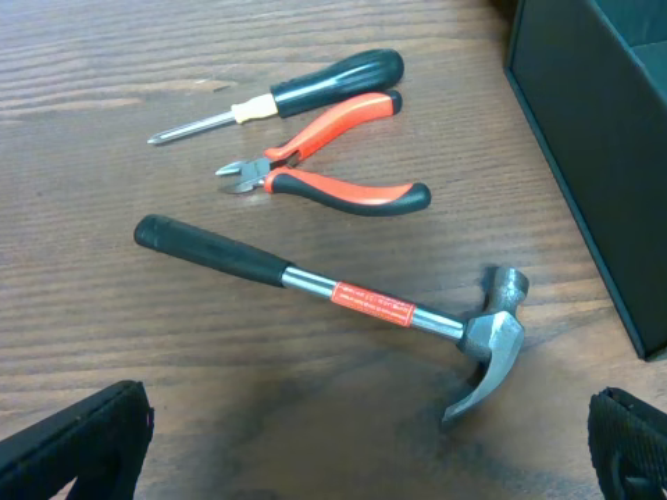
- Which of the red-handled pliers seen at (360,200) or the hammer seen at (487,335) could be slid left, as the camera sees it, without getting any closer to the other?
- The red-handled pliers.
- Using clock directions with 12 straight ahead, is the hammer seen at (487,335) nearer 3 o'clock or 9 o'clock for someone in front of the camera facing it?
- 9 o'clock.
